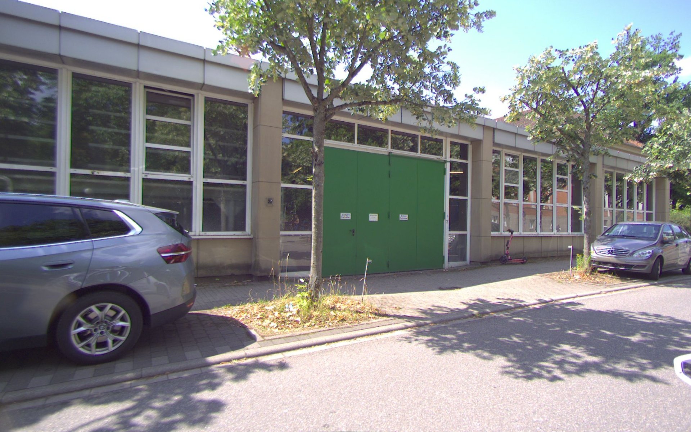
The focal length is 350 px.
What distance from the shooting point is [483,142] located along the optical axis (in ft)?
39.5

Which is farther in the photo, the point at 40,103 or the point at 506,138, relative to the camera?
the point at 506,138

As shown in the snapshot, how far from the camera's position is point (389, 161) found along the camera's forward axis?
417 inches

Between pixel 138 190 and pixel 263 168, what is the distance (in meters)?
2.56

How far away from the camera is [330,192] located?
377 inches

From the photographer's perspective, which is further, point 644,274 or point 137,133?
point 644,274

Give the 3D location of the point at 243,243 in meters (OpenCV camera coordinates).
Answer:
(-2.43, 0.55, 8.27)

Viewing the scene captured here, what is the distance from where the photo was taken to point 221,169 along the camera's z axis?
27.4 ft

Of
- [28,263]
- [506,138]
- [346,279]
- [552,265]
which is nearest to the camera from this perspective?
[28,263]

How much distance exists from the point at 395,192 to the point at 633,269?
7785 millimetres

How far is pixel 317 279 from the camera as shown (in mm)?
8699

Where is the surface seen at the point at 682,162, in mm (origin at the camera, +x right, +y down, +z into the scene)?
(12410, -2009, 13146)

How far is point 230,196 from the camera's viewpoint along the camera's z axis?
8605mm

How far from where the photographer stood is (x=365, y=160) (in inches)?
400

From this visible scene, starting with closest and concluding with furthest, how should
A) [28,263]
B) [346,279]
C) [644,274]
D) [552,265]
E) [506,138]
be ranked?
[28,263], [346,279], [644,274], [552,265], [506,138]

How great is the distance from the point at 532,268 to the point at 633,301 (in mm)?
4119

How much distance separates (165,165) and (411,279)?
6449 mm

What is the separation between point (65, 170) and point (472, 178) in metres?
11.1

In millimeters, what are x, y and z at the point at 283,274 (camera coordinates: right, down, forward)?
(-1601, 1327, 8785)

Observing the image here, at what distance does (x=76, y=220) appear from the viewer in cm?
371

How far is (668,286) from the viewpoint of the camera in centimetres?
852

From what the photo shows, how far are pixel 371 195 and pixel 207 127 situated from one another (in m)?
4.67

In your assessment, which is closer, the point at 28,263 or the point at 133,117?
the point at 28,263
